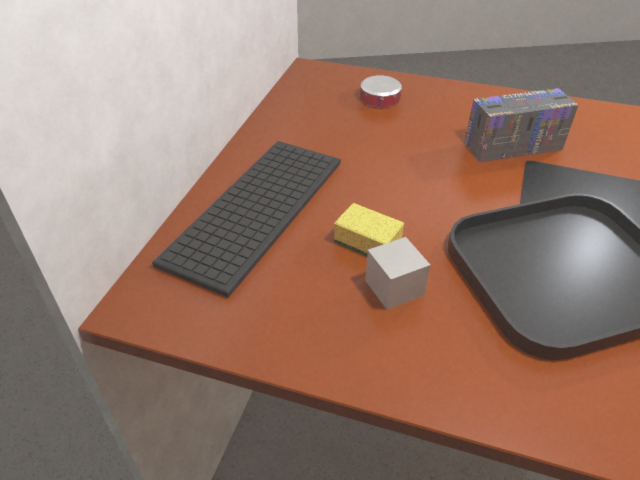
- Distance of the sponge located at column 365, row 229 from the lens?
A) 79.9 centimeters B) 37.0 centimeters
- A)
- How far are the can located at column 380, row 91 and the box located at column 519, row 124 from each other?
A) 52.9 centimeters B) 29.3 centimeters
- B)
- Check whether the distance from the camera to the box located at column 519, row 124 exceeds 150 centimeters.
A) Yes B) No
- B)
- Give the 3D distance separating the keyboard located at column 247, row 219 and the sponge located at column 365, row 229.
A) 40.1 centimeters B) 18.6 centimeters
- B)
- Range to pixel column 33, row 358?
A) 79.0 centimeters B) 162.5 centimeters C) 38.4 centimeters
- B)
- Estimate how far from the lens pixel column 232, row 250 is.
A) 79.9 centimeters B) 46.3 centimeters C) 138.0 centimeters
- A)
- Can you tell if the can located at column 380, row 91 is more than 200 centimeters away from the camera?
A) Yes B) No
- B)
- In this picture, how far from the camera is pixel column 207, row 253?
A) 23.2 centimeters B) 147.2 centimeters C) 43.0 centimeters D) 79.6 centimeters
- D)
